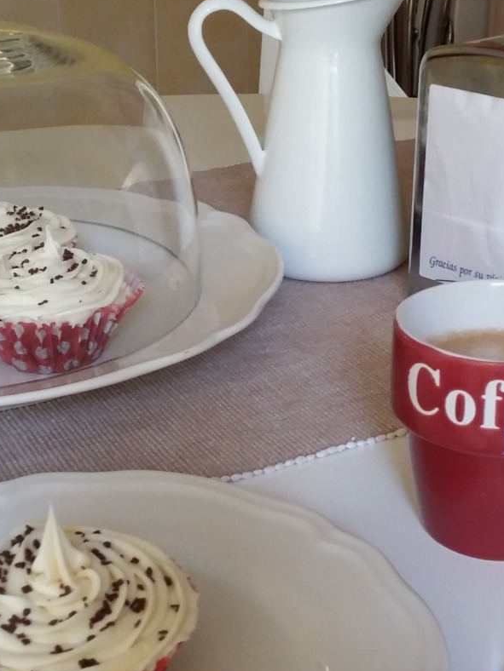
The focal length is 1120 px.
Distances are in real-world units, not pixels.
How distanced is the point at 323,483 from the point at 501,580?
0.35 feet

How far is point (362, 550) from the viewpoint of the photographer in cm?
46

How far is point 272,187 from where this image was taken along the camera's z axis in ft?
2.61

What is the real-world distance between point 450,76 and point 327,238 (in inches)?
5.9

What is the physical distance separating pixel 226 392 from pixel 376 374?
0.30 feet

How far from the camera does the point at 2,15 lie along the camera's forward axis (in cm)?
216

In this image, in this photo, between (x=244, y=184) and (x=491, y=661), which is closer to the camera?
(x=491, y=661)

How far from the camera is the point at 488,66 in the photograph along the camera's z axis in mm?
658

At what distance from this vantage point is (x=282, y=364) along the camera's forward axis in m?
0.68

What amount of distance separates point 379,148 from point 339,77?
0.19ft

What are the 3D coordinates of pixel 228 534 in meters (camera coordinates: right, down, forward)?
(-0.01, 0.09, 0.49)

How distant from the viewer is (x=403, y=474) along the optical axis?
22.3 inches

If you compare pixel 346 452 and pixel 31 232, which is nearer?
pixel 346 452

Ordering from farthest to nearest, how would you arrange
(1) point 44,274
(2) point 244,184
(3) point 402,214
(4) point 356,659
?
1. (2) point 244,184
2. (3) point 402,214
3. (1) point 44,274
4. (4) point 356,659

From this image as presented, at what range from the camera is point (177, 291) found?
0.75 metres

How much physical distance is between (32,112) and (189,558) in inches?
19.5

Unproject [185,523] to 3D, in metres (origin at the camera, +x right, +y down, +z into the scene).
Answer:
(-0.03, 0.08, 0.50)

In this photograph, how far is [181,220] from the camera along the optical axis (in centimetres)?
81

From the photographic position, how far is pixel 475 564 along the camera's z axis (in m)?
0.49

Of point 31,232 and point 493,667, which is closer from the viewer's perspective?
point 493,667

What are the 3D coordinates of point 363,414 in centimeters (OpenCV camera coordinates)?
(6, 4, 62)

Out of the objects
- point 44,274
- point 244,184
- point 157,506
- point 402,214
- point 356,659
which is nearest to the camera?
point 356,659

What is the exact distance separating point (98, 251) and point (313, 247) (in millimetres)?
158
